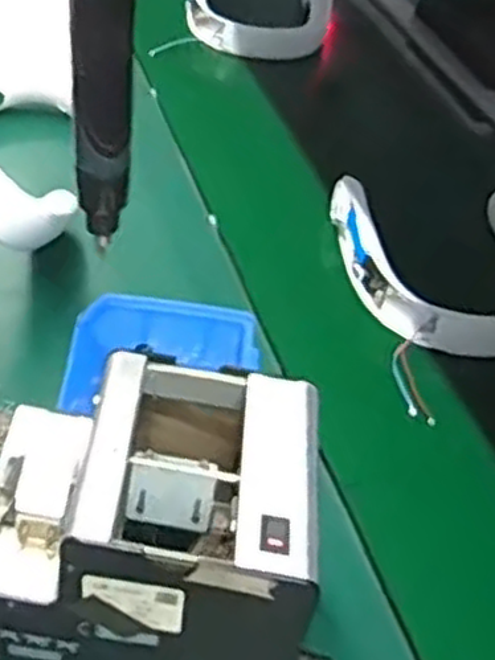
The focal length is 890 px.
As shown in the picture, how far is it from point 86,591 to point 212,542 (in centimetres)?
7.7

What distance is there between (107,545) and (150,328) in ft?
0.88

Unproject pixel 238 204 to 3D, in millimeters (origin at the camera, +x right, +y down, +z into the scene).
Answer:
(-12, -165, 1149)

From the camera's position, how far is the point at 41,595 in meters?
0.48

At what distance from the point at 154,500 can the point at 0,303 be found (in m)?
0.32

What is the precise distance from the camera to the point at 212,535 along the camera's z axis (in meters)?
0.51

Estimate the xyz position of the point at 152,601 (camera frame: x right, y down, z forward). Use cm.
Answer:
(-4.9, 13.5, 46.7)

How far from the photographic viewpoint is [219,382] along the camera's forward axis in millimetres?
524

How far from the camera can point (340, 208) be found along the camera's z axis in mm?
904

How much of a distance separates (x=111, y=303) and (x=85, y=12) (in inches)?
11.28

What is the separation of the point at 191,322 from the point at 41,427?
0.18 metres

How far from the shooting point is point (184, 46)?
3.818 feet

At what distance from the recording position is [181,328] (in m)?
0.69

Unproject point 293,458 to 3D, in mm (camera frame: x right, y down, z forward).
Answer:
(23, 67, 492)

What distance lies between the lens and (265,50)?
1.19 m

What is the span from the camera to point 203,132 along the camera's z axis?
1164 mm

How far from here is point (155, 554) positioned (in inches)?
17.44

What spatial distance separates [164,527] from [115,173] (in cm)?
19.8
